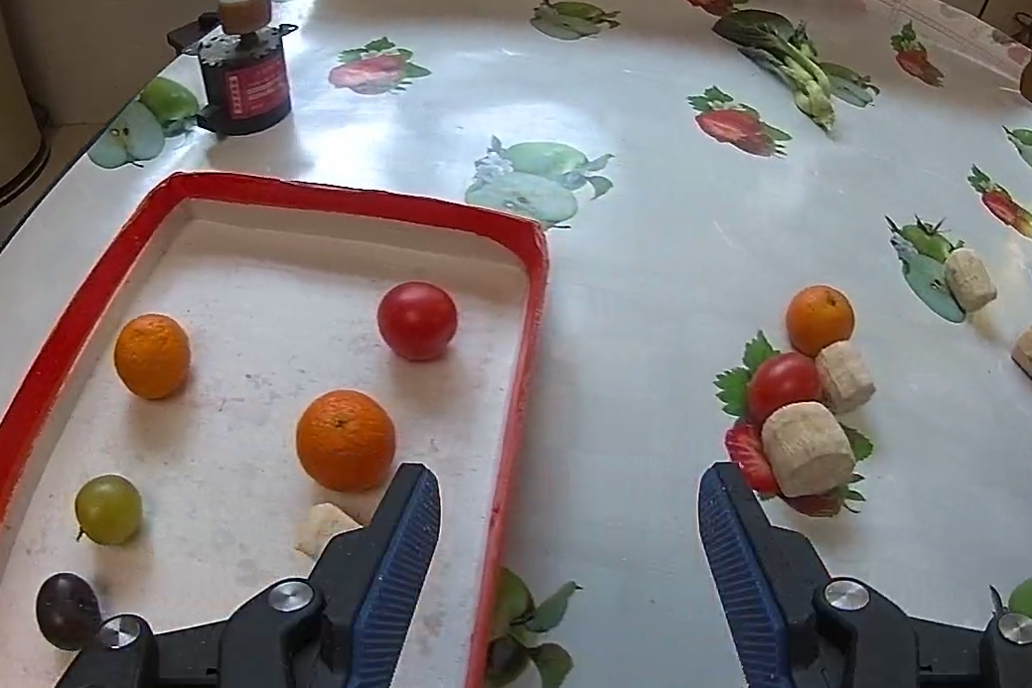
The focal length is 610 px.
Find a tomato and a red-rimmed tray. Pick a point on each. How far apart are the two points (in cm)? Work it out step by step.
Tomato: at (418, 319), depth ≈ 23.7 cm
Red-rimmed tray: at (275, 274), depth ≈ 27.1 cm
Offset across the image ≈ 8.5 cm
Depth offset = 27.1 − 23.7 = 3.4 cm
Distance = √(offset across the image² + depth offset²) = √(8.5² + 3.4²) = 9.2 cm
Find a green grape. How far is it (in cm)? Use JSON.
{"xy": [109, 507], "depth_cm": 16.7}
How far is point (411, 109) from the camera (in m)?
0.38
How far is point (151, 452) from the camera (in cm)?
20.3
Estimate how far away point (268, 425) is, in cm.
22.2
